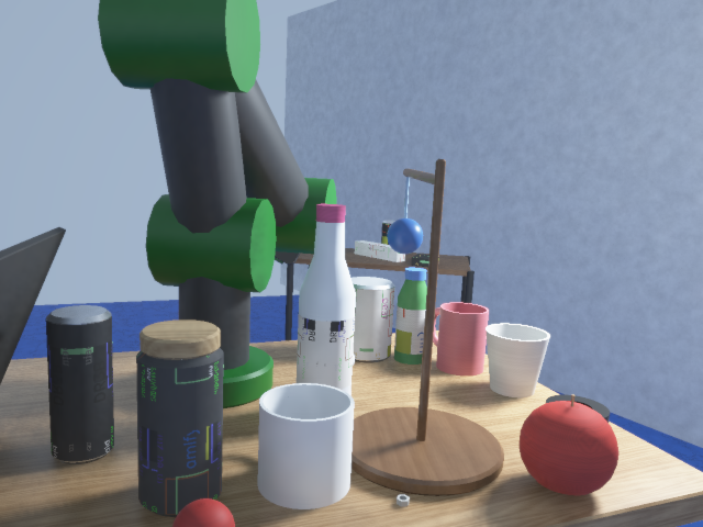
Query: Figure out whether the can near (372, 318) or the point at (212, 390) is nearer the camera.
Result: The point at (212, 390)
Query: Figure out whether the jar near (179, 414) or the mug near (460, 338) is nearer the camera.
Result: The jar
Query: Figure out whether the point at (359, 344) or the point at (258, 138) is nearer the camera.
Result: The point at (258, 138)
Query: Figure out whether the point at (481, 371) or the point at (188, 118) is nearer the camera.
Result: The point at (188, 118)
